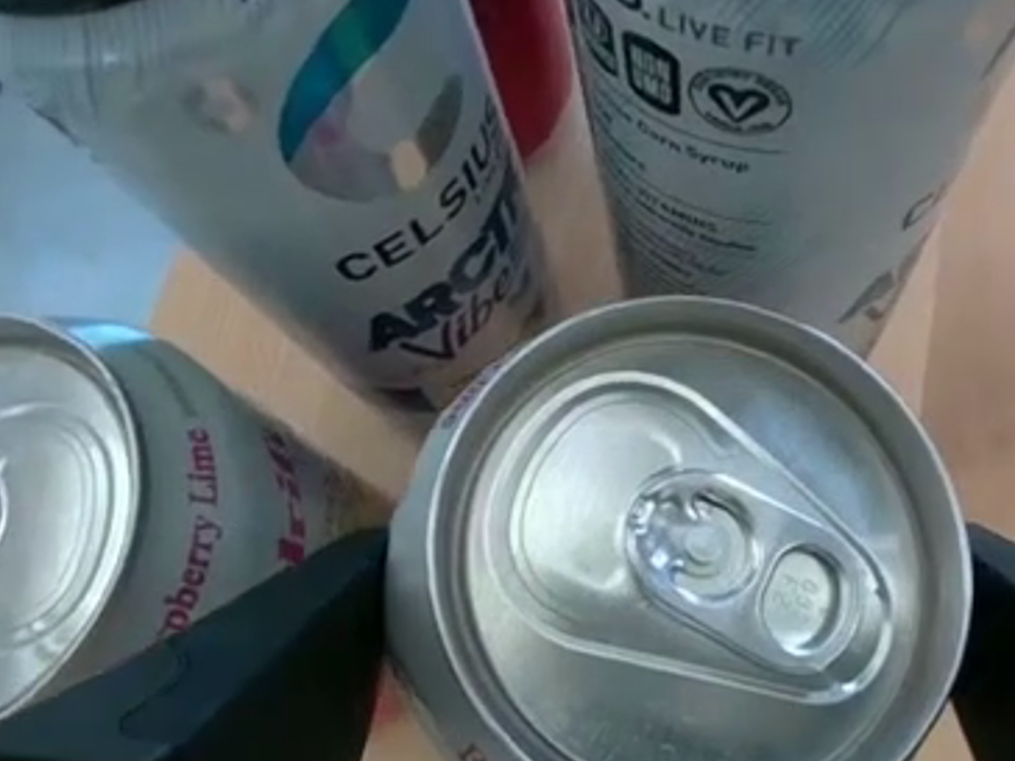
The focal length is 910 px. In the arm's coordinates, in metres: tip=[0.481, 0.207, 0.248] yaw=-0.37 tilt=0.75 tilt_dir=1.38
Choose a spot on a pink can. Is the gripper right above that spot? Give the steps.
Pink can: at (676, 564)
Spot straight below the gripper: (640, 562)
Offset right in the picture ≈ 0.005 m
Offset up in the picture ≈ -0.005 m
Picture right, in the arm's axes = (cos(yaw), sin(yaw)) = (cos(-0.37), sin(-0.37)) = (0.932, -0.362)
Picture up, in the arm's axes = (-sin(yaw), cos(yaw)) = (0.362, 0.932)
Move = offset right · picture right + offset up · picture up = 0.005 · (0.932, -0.362) + (-0.005) · (0.362, 0.932) = (0.003, -0.006) m
Target = tip + move = (0.481, 0.207) + (0.003, -0.006) = (0.484, 0.201) m
Length of the move = √(0.003² + (-0.006)²) = 0.007 m
Lined up (within 0.02 m)? 0.007 < 0.02, so yes
